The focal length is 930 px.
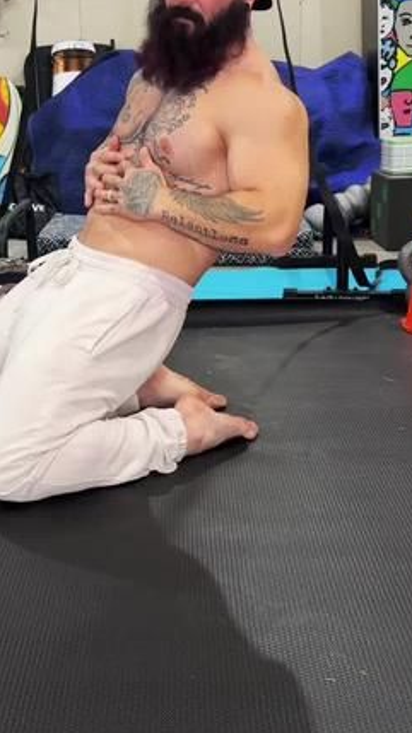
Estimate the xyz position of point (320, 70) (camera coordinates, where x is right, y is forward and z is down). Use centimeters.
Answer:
(55, 439, -142)

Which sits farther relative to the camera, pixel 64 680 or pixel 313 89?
pixel 313 89

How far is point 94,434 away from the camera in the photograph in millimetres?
1599

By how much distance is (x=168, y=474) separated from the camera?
1.73 m

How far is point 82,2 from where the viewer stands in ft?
15.3

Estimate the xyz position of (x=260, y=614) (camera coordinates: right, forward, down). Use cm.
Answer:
(7, 132, 34)

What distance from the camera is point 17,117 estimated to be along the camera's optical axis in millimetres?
4460

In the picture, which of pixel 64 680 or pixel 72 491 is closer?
pixel 64 680

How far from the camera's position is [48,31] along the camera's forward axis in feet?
15.5

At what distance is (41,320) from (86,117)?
2456mm

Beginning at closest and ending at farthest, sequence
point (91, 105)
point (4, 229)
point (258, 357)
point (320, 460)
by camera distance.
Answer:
1. point (320, 460)
2. point (258, 357)
3. point (4, 229)
4. point (91, 105)

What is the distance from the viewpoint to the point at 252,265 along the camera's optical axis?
327 cm

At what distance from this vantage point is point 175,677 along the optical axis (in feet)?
3.89

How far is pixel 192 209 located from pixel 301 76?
118 inches

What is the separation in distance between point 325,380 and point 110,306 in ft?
2.53

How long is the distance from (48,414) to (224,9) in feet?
2.49

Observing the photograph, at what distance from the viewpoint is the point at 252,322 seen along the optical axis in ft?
8.67

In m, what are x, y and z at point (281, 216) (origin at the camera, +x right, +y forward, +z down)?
(0.12, 1.52, -0.25)

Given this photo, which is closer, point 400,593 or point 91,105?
point 400,593

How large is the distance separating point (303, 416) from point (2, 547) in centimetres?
75

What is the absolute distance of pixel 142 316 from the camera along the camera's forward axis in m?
1.59

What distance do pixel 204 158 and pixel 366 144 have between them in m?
2.84

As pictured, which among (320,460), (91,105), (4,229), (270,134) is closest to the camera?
(270,134)
